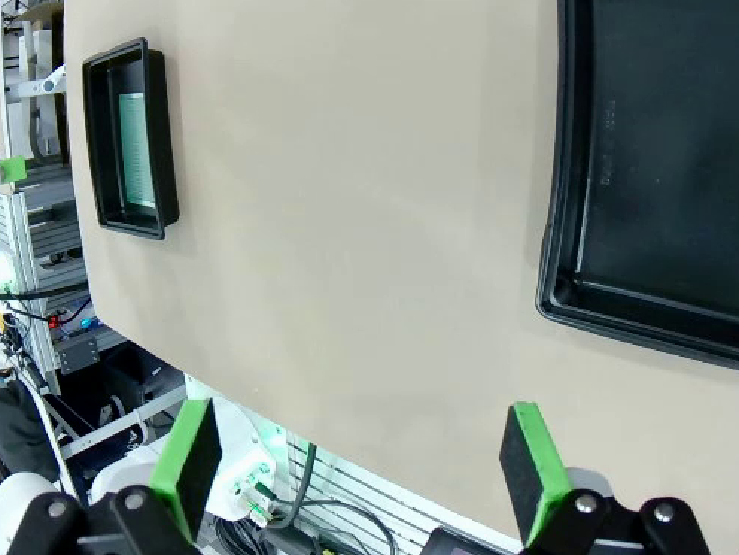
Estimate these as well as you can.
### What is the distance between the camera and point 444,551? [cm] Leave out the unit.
57.0

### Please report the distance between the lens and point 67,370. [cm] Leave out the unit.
159.4

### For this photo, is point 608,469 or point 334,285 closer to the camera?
point 608,469

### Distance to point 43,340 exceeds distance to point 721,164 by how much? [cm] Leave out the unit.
128.3

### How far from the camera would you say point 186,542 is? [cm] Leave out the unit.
8.5

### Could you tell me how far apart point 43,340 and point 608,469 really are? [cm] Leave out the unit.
170.4

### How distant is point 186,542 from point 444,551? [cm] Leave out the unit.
57.0

